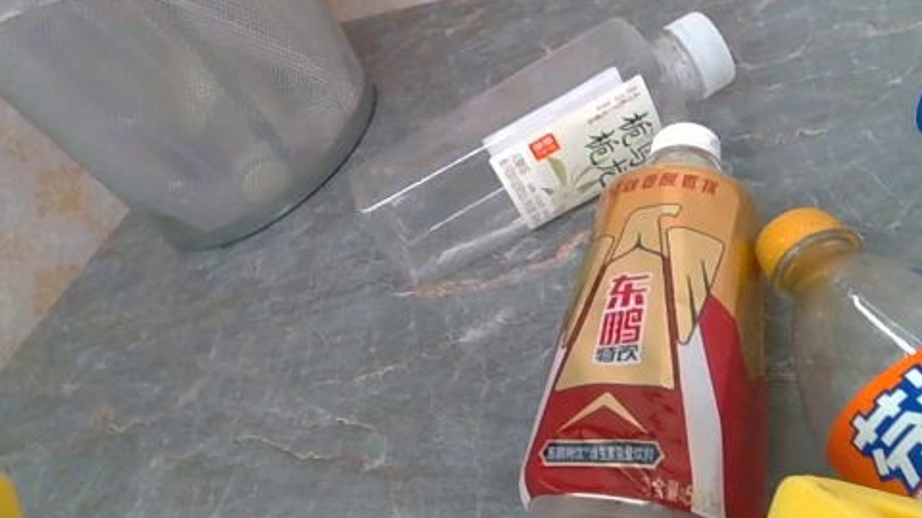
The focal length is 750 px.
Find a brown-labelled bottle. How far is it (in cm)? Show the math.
Pixel: (650, 352)
Edge pixels: (553, 360), (763, 367)
Size in pixels = √((763 - 553)² + (367 - 360)²) = 210 px
Physical size ≈ 7.0 cm
Depth = focal length × physical size / size in pixels = 750 × 7.0 / 210 = 25.0 cm
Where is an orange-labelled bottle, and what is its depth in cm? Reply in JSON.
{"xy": [903, 392], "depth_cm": 19.1}
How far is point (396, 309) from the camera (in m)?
0.41
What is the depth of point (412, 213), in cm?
38.4
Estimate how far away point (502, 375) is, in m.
0.34
